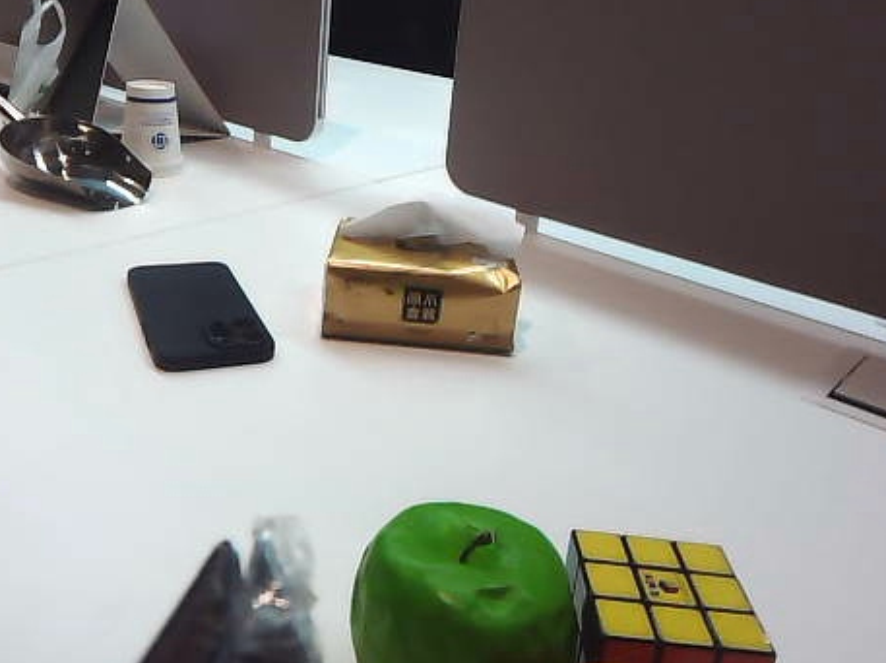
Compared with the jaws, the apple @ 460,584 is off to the right.
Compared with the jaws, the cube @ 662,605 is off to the right.
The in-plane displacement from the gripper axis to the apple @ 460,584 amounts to 0.049 m to the right and 0.175 m down.
